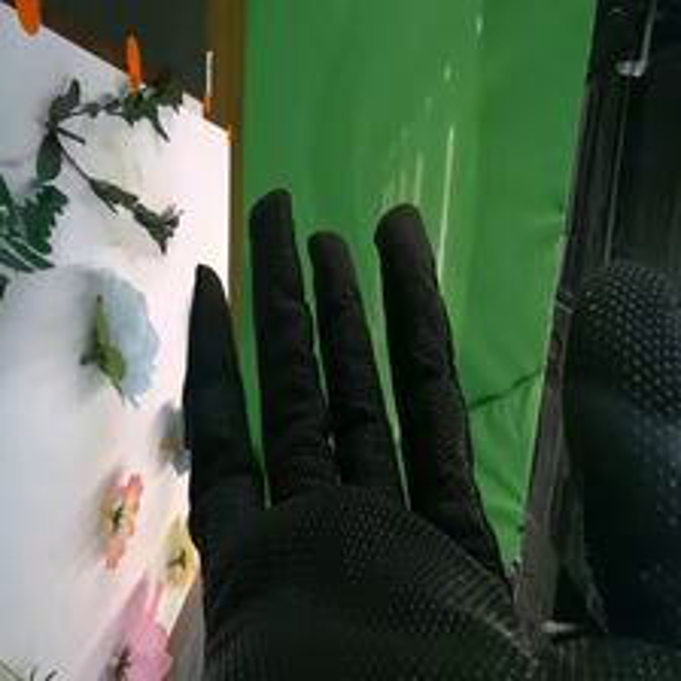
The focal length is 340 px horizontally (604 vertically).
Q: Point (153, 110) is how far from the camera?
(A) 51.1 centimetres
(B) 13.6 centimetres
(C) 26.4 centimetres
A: C
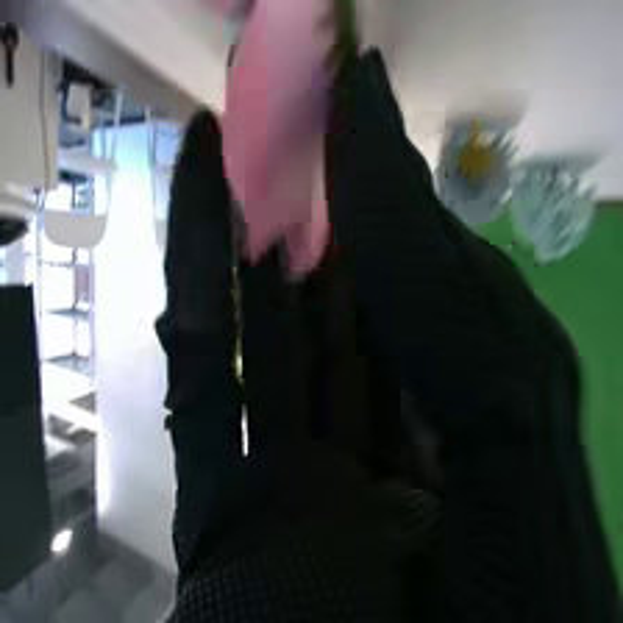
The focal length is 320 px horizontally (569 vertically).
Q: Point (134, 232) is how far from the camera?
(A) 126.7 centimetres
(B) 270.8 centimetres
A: B
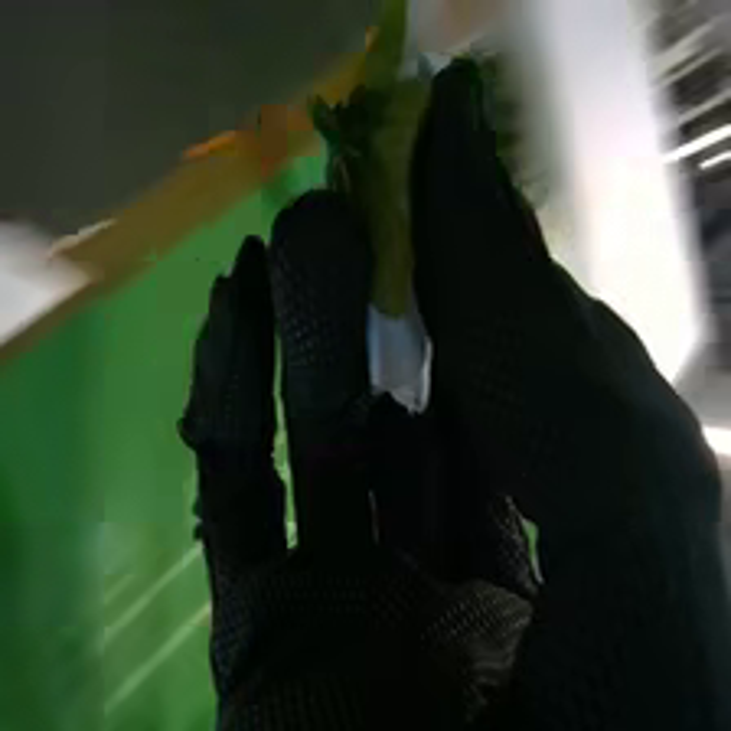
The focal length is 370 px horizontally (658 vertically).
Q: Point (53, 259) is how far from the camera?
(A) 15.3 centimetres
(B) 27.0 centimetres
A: B
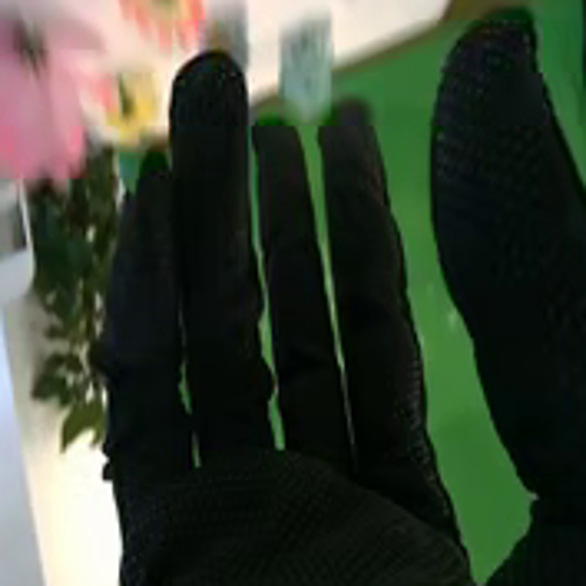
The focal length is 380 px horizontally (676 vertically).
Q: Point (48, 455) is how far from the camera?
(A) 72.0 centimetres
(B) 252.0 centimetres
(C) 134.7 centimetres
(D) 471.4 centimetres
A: B
